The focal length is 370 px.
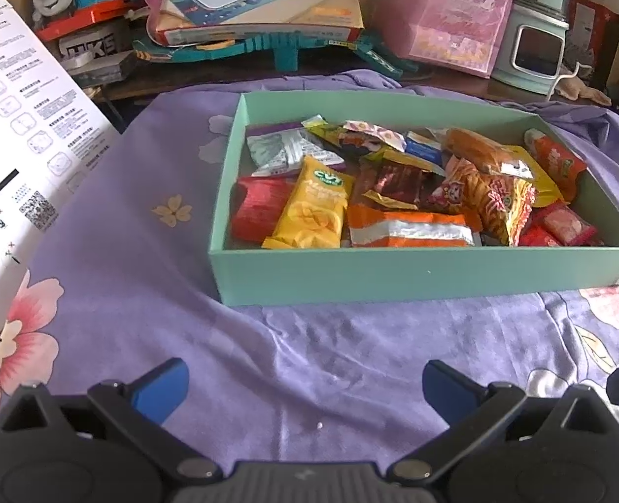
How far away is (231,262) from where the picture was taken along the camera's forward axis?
223 mm

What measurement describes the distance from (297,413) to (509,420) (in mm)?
157

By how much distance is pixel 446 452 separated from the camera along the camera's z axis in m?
0.063

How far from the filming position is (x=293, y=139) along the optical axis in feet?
1.144

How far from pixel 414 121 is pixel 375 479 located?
0.418 m

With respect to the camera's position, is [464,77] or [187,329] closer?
[187,329]

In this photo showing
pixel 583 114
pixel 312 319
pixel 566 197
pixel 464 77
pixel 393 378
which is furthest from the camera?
pixel 464 77

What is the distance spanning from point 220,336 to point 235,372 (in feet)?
0.092

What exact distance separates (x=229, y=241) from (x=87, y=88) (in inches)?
20.00

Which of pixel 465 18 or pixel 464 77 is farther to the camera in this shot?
pixel 464 77

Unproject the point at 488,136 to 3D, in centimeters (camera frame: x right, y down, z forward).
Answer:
(23.1, -15.2, 41.9)

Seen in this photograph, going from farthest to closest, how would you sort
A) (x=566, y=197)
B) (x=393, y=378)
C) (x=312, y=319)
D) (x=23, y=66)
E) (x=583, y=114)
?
(x=583, y=114) > (x=23, y=66) > (x=566, y=197) > (x=312, y=319) > (x=393, y=378)

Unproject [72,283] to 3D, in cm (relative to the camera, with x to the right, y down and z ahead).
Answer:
(-20.5, 2.5, 26.9)

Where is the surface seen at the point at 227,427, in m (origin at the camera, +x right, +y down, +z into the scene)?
(-0.050, 0.107, 0.200)

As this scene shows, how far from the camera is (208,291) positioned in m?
0.261

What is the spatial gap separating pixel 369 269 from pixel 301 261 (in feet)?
0.148

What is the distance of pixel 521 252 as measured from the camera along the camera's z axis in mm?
231

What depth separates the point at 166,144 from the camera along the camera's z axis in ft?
1.324

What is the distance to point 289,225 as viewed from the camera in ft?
0.838

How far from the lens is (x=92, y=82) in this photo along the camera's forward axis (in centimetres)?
52.3

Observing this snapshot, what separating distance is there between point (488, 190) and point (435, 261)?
0.334ft

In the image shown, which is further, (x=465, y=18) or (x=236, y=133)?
(x=465, y=18)

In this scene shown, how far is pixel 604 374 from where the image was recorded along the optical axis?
0.216 metres
